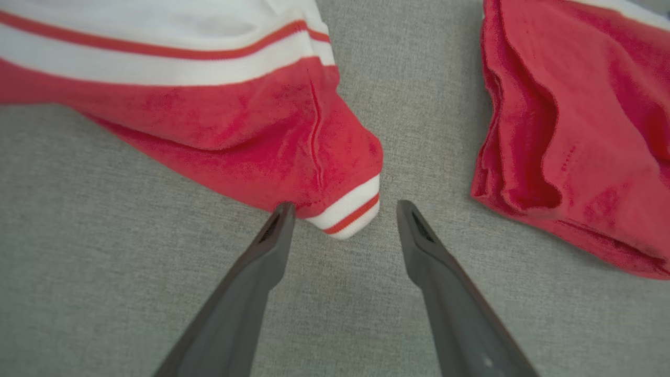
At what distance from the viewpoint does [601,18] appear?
14.0 cm

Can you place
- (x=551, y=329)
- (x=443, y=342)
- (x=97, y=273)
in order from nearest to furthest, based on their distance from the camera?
(x=443, y=342), (x=97, y=273), (x=551, y=329)

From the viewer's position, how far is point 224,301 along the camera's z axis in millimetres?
65

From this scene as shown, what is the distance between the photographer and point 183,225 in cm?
12.6

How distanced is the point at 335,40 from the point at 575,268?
20.2 centimetres

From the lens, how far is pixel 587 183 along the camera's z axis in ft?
0.382

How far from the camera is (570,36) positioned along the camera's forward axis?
0.134 m

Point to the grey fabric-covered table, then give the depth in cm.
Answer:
(131, 251), 12.2 cm

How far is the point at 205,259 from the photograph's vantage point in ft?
0.409

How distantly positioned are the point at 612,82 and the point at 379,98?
0.128 metres

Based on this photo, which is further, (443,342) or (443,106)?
(443,106)

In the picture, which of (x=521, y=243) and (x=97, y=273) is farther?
(x=521, y=243)

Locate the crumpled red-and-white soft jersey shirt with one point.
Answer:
[220,131]

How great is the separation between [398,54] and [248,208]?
0.420 ft

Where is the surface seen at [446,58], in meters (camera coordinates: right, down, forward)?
(0.073, -0.084, 0.164)

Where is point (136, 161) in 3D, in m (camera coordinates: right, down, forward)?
(-0.098, -0.013, 0.127)

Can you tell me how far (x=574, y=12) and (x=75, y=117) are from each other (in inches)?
11.08

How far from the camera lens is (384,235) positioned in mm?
138

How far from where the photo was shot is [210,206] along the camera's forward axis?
128 millimetres
